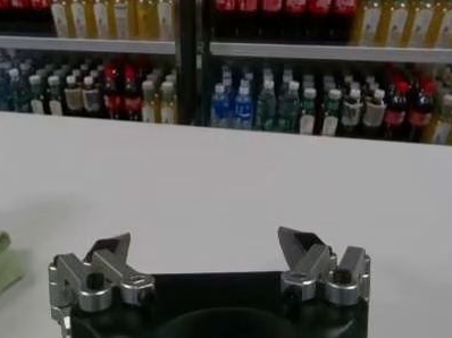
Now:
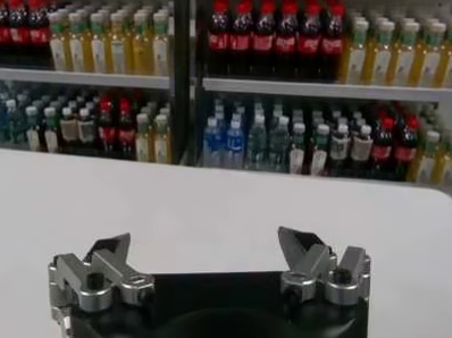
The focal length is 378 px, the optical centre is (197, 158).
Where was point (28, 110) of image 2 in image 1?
[32, 79]
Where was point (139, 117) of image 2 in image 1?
[144, 84]
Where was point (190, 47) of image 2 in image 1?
[196, 11]
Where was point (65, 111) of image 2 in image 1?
[69, 80]
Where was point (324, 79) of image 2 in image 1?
[336, 41]
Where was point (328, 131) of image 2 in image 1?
[340, 96]
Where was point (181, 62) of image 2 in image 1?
[187, 28]
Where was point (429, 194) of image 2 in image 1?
[451, 151]
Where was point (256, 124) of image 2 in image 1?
[264, 89]
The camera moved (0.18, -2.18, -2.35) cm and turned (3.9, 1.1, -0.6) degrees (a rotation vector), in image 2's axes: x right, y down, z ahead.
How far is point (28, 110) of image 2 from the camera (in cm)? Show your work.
In image 1: (32, 79)
Lens distortion: small
Corrected for the turn = (32, 79) rotated by (-3.9, -1.1, 0.6) degrees = (26, 103)
Parallax in y = 103 - 110 = -7 px, too small to triangulate
Estimated depth: about 141.2 cm
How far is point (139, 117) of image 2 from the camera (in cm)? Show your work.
In image 1: (144, 84)
Lens distortion: small
Corrected for the turn = (144, 84) rotated by (-3.9, -1.1, 0.6) degrees = (138, 110)
Parallax in y = 110 - 117 = -7 px, too small to triangulate
Estimated depth: about 135.7 cm
